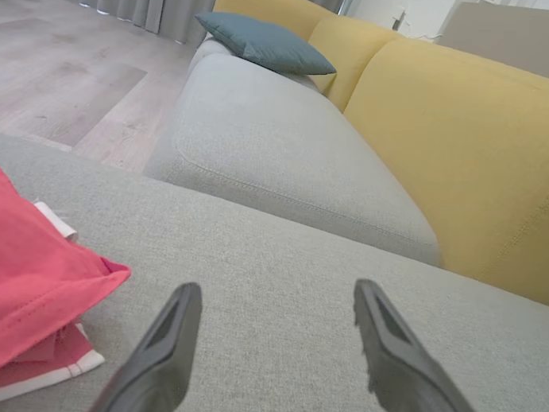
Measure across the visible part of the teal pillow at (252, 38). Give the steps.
Real span ≈ 66.0 cm
Endpoints: (196, 15), (334, 72)
Span in the image = √((334 - 196)² + (72 - 15)²) = 149 px
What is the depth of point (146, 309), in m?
0.261
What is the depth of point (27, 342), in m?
0.169
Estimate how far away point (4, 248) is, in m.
0.185
